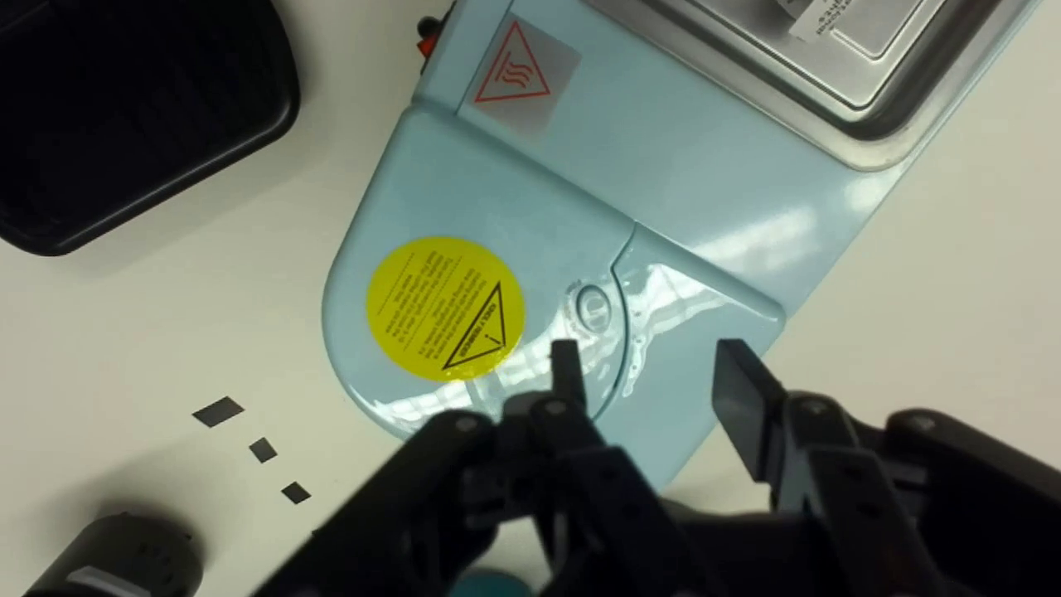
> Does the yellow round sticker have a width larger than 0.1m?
no
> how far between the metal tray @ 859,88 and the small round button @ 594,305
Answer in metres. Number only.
0.129
